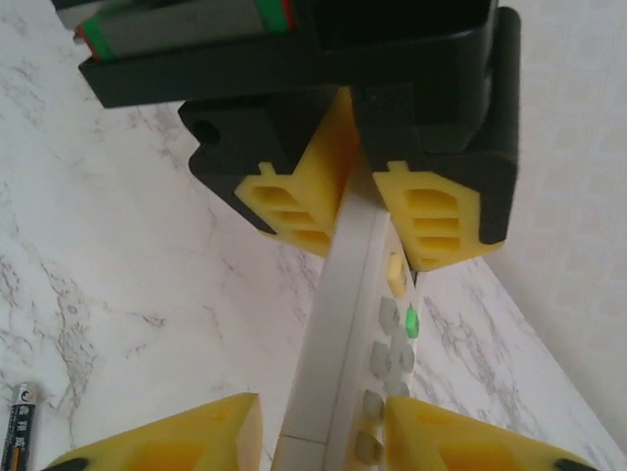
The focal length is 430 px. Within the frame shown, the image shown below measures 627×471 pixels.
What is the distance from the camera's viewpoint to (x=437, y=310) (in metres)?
0.438

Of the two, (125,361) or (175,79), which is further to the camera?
(125,361)

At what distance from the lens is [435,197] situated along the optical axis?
3.35 inches

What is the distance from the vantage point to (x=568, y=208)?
0.500m

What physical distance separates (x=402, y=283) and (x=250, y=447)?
57mm

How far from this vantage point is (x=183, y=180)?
334 mm

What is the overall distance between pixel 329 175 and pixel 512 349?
468 mm

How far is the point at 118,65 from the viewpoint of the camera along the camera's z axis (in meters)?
0.072

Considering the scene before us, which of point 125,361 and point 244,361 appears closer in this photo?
point 125,361

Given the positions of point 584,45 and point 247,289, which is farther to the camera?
point 584,45

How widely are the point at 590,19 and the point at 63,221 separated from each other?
0.524m

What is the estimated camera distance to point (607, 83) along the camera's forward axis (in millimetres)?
450

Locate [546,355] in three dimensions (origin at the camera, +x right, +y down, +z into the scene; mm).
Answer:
(289, 148, 522)

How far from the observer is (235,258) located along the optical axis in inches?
12.65

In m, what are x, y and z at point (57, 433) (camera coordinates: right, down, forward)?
(-0.121, 0.094, 0.202)

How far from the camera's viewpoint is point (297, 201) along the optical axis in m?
0.096

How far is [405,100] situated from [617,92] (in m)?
0.506

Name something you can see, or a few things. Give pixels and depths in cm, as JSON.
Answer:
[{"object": "keys", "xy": [382, 358], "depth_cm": 9.7}, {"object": "remote control", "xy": [337, 335], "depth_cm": 8.7}]
